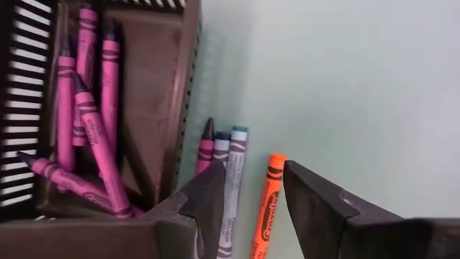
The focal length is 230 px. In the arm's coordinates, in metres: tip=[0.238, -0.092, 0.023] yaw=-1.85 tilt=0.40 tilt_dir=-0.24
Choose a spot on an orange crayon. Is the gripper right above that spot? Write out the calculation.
Orange crayon: at (265, 207)
Spot straight below the gripper: (250, 167)
Gap right in the picture ≈ 0.007 m
Gap up in the picture ≈ -0.022 m
Picture right, in the arm's axes = (cos(yaw), sin(yaw)) = (cos(-1.85), sin(-1.85)) = (-0.276, -0.961)
Picture up, in the arm's axes = (-sin(yaw), cos(yaw)) = (0.961, -0.276)
Move = gap right · picture right + gap up · picture up = 0.007 · (-0.276, -0.961) + (-0.022) · (0.961, -0.276) = (-0.023, -0.001) m
New position = tip + move = (0.238, -0.092) + (-0.023, -0.001) = (0.215, -0.093) m
Length of the move = √((-0.023)² + (-0.001)²) = 0.023 m
Lined up (within 0.02 m)? 0.023 ≥ 0.02, so no
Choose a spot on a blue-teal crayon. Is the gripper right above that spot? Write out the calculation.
Blue-teal crayon: at (231, 179)
Spot straight below the gripper: (250, 167)
Gap right in the picture ≈ -0.011 m
Gap up in the picture ≈ -0.006 m
Picture right, in the arm's axes = (cos(yaw), sin(yaw)) = (cos(-1.85), sin(-1.85)) = (-0.276, -0.961)
Picture up, in the arm's axes = (-sin(yaw), cos(yaw)) = (0.961, -0.276)
Move = gap right · picture right + gap up · picture up = -0.011 · (-0.276, -0.961) + (-0.006) · (0.961, -0.276) = (-0.003, 0.012) m
New position = tip + move = (0.238, -0.092) + (-0.003, 0.012) = (0.235, -0.080) m
Length of the move = √((-0.003)² + 0.012²) = 0.012 m
Lined up (within 0.02 m)? 0.012 < 0.02, so yes
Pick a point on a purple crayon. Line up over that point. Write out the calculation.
Purple crayon: at (206, 147)
Spot straight below the gripper: (250, 167)
Gap right in the picture ≈ -0.024 m
Gap up in the picture ≈ 0.012 m
Picture right, in the arm's axes = (cos(yaw), sin(yaw)) = (cos(-1.85), sin(-1.85)) = (-0.276, -0.961)
Picture up, in the arm's axes = (-sin(yaw), cos(yaw)) = (0.961, -0.276)
Move = gap right · picture right + gap up · picture up = -0.024 · (-0.276, -0.961) + 0.012 · (0.961, -0.276) = (0.018, 0.020) m
New position = tip + move = (0.238, -0.092) + (0.018, 0.020) = (0.256, -0.072) m
Length of the move = √(0.018² + 0.020²) = 0.027 m
Already lined up (within 0.02 m)? 0.027 ≥ 0.02, so no
